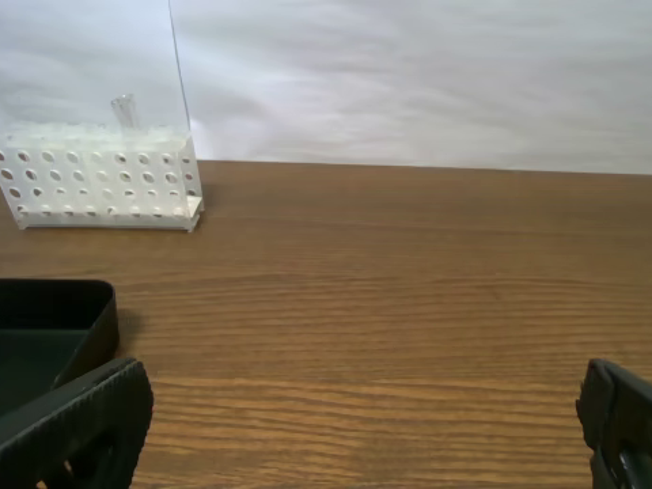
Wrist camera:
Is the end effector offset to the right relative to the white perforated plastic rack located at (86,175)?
yes
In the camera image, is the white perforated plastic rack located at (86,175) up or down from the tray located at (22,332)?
up
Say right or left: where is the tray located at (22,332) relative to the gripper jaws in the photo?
left
